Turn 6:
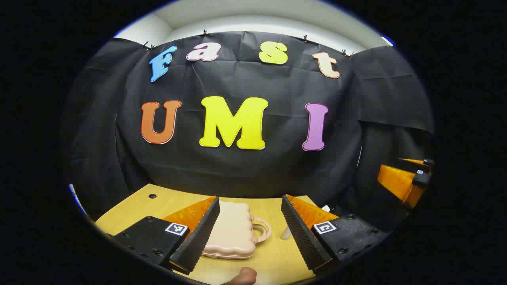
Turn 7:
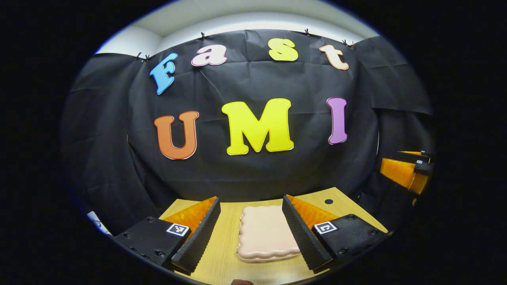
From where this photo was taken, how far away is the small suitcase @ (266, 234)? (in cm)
36.8 cm
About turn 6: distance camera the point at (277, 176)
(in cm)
63.7 cm
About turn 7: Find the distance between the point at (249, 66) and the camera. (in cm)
54.1 cm
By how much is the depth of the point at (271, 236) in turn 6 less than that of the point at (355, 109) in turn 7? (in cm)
18.0 cm
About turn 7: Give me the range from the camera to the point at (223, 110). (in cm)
57.4 cm
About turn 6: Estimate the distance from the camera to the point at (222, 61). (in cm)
54.9 cm
